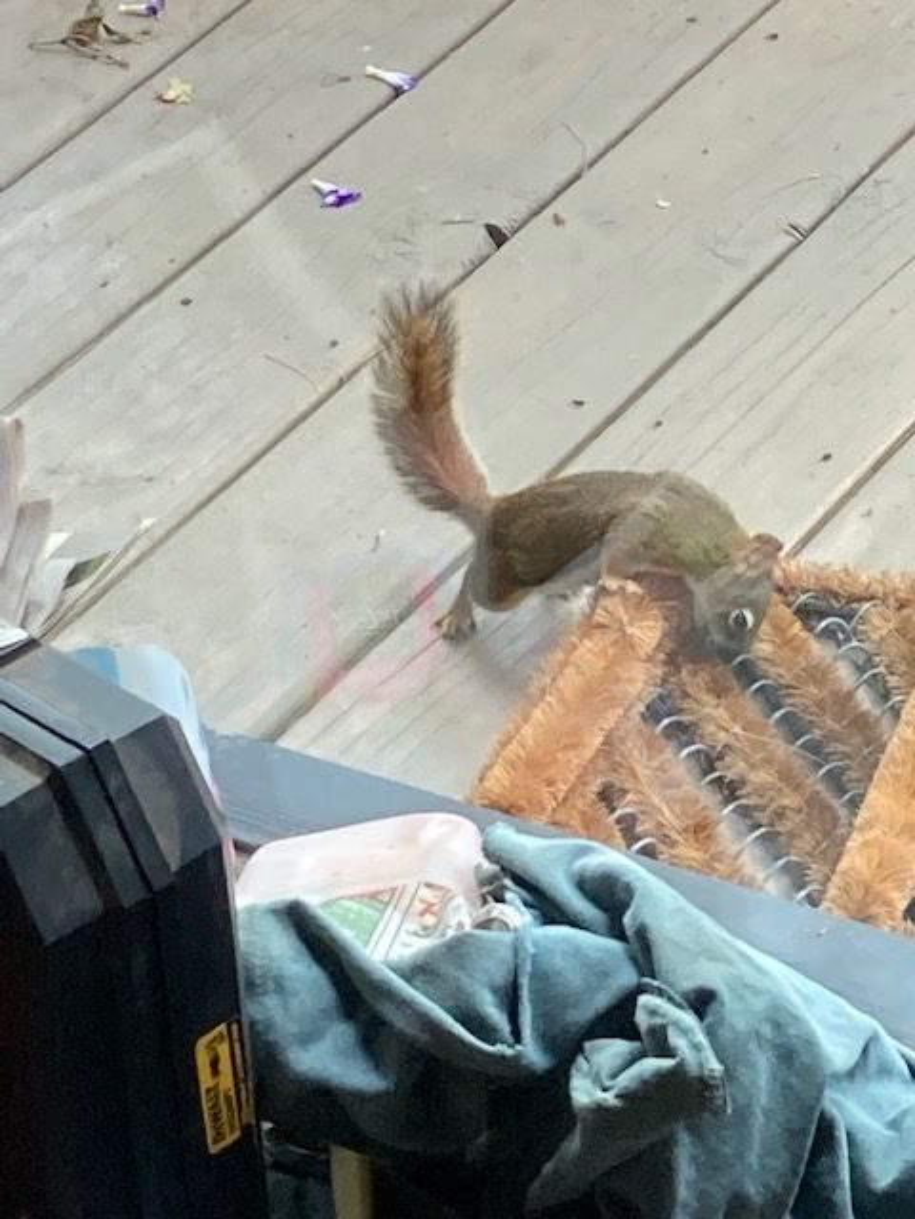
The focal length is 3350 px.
depth to the squirrel at (555, 507): 158 cm.
